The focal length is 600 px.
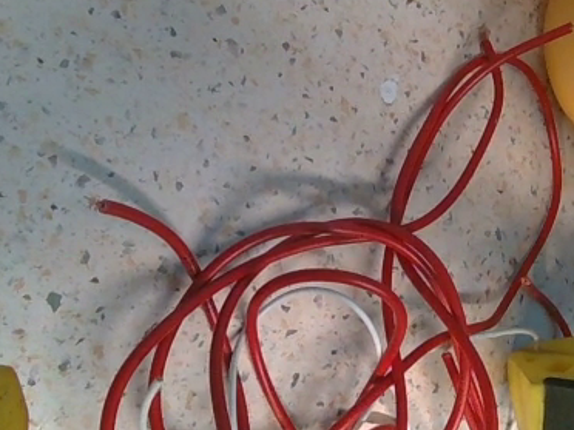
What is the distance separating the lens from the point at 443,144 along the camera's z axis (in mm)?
206

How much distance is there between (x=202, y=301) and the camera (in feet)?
0.51

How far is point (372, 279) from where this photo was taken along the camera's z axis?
181 mm

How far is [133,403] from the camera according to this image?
155mm

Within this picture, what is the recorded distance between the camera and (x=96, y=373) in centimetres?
14.9

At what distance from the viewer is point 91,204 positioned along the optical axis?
146 mm

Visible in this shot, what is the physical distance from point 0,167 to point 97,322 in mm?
43

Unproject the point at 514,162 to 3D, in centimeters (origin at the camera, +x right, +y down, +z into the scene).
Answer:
(8.7, -2.0, 22.6)

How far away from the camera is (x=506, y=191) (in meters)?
0.22

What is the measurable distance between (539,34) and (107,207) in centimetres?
17.9

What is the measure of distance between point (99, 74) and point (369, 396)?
0.12 meters

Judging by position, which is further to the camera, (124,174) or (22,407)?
(124,174)

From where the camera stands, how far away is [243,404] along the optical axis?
0.555 feet

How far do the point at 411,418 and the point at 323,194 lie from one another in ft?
0.28

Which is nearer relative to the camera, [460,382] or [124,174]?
[124,174]

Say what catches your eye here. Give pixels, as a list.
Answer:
- red cables (320, 227)

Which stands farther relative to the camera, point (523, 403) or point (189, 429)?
point (523, 403)

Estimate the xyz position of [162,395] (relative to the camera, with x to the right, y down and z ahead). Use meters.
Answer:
(-0.032, 0.046, 0.159)
